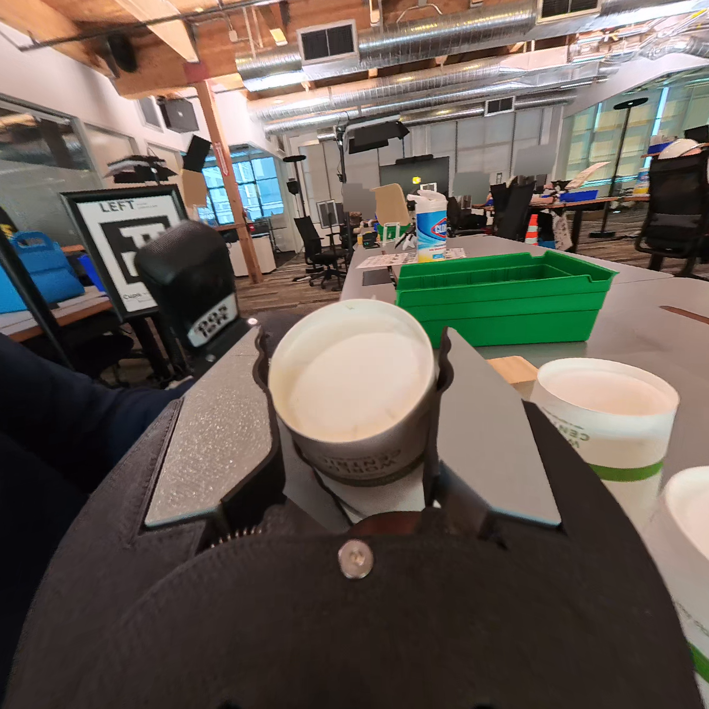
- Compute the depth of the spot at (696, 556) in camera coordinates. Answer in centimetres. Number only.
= 9.3
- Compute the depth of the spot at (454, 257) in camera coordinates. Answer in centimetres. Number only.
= 116.6
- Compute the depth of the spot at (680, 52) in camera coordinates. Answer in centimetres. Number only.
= 434.8
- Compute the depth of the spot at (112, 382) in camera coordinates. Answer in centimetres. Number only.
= 221.4
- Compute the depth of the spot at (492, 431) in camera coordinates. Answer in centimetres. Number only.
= 7.8
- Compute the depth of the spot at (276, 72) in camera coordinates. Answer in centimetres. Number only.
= 368.3
